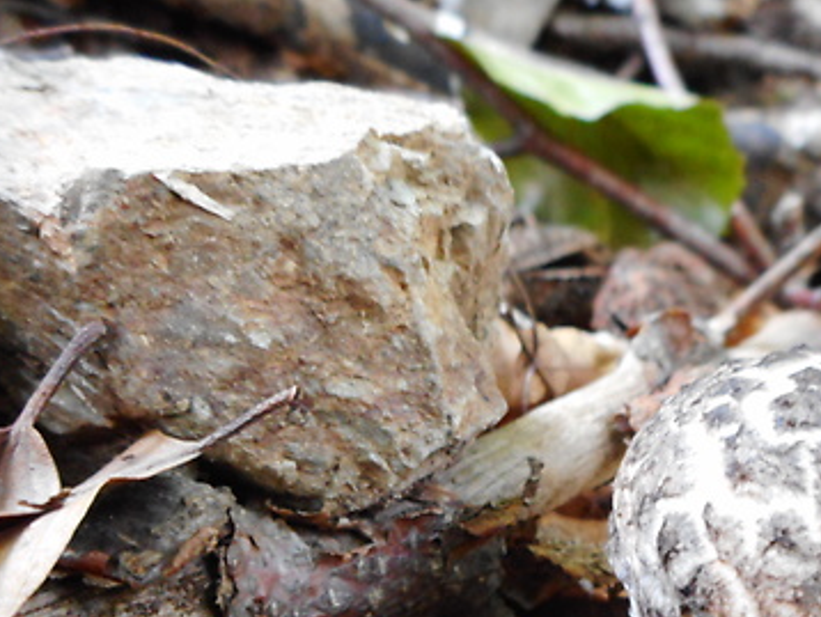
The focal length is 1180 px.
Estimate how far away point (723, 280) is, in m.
0.187
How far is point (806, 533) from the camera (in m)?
0.106
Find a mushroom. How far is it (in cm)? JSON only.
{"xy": [790, 597], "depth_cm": 10.5}
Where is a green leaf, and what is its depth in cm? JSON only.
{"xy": [613, 141], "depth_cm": 18.2}
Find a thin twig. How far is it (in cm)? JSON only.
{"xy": [812, 69], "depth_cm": 23.9}
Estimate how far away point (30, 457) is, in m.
0.106
